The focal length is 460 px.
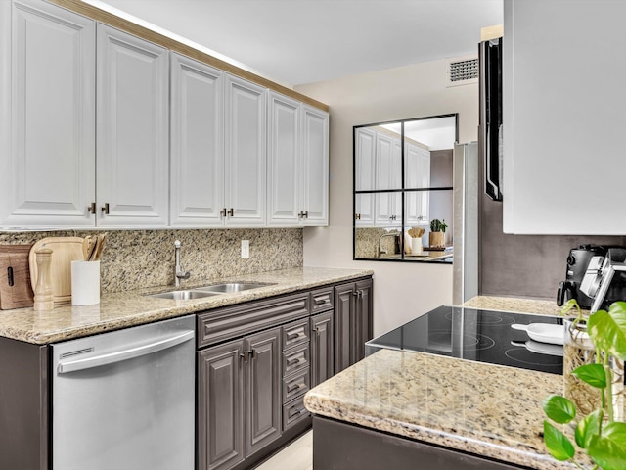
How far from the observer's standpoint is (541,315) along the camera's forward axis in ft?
6.03

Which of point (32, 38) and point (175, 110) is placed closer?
point (32, 38)

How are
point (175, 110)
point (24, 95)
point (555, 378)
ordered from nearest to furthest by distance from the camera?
point (555, 378) < point (24, 95) < point (175, 110)

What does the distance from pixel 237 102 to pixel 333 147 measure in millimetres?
1256

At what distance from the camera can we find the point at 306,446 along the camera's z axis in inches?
110

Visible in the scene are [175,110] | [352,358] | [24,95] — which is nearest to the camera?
[24,95]

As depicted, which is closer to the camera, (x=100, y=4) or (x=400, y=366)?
(x=400, y=366)

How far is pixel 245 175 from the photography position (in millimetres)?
2951

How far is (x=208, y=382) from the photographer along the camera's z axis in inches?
86.9

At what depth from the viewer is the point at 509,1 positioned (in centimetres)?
49

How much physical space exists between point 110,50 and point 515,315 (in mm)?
2137

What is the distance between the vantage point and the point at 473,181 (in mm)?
2914

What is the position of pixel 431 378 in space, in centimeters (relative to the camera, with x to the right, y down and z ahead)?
(28, 34, 107)

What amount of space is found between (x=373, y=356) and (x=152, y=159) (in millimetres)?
1622

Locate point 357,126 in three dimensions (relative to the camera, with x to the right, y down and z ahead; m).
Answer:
(0.37, -0.90, 3.81)

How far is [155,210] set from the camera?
2346 millimetres

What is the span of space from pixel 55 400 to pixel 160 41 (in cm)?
176

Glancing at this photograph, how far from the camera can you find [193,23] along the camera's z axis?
8.84 ft

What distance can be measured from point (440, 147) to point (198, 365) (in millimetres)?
2394

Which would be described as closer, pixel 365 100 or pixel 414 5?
pixel 414 5

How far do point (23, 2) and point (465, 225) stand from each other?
2525 mm

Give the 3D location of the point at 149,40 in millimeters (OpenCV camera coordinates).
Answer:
(-825, -978, 2301)

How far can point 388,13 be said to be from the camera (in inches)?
101
